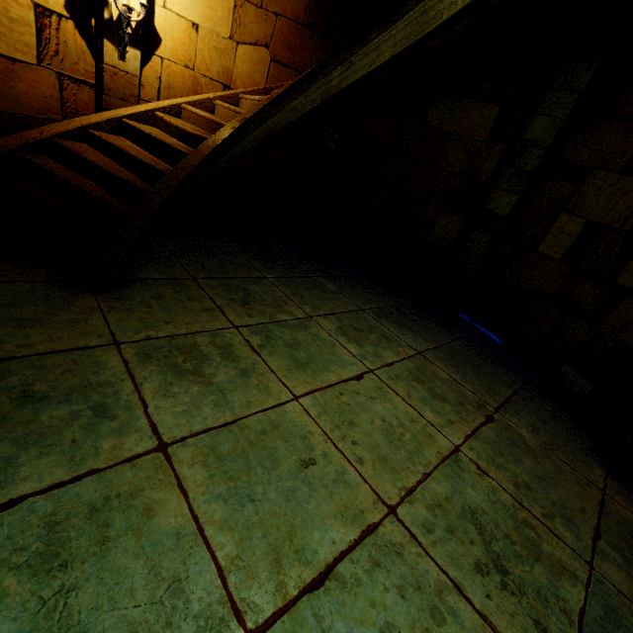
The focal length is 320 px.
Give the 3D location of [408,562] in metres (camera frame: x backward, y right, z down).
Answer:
(-1.92, 0.56, 1.49)

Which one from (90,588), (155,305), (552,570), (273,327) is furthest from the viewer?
(273,327)

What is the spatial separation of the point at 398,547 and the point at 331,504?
0.47 metres

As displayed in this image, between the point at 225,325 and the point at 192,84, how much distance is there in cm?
451

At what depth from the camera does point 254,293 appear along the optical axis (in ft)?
14.0

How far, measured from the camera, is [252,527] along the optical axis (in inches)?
70.9

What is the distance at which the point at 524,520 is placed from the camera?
248 cm

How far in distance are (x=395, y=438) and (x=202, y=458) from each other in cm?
162

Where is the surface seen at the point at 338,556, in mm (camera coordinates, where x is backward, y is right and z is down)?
(-1820, 128, 1379)

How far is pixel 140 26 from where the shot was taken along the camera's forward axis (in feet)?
14.5

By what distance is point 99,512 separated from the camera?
1626 millimetres

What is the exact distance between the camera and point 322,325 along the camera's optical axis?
412 centimetres

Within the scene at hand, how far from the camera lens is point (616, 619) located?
6.69 feet

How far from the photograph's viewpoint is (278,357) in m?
3.23

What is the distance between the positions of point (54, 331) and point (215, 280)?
1.93 metres

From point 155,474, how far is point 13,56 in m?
5.22

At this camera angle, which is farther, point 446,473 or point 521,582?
point 446,473

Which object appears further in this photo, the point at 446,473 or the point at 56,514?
the point at 446,473

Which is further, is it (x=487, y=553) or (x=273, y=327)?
(x=273, y=327)

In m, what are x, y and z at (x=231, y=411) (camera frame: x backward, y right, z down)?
(-2.45, -0.65, 0.74)

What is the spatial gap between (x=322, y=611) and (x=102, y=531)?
117cm

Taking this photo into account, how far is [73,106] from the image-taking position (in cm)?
448

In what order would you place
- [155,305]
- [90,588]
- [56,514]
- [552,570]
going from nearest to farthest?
[90,588] → [56,514] → [552,570] → [155,305]
